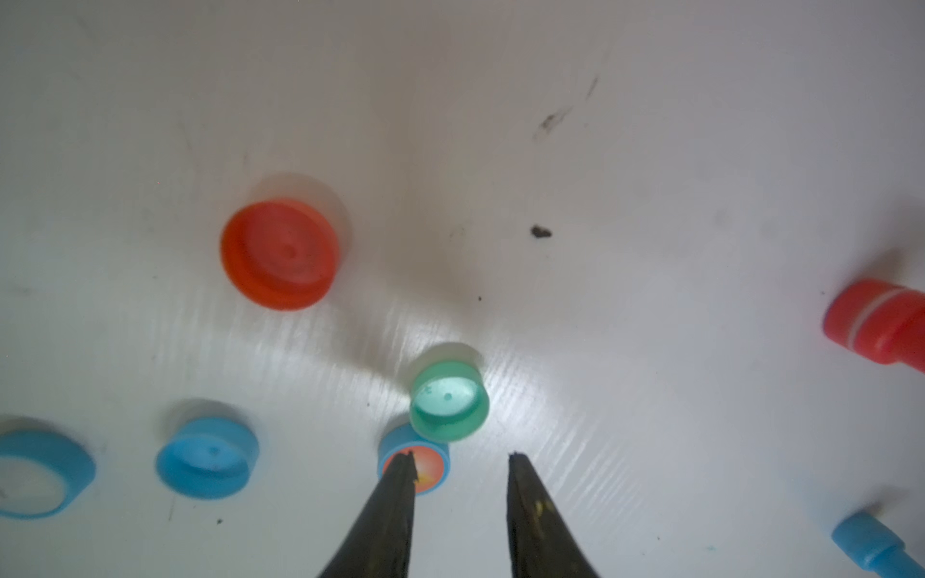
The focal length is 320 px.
required gripper move to reach the green cap at pixel (448, 392)	4 mm to the left; 9 mm up; 20 mm forward.
required gripper move to reach the orange cap at pixel (281, 251)	47 mm to the left; 57 mm up; 17 mm forward.
the blue cap at pixel (207, 460) distance along gripper axis	8 mm.
the blue cap at pixel (207, 460) left/right from fingers	83 mm to the left.
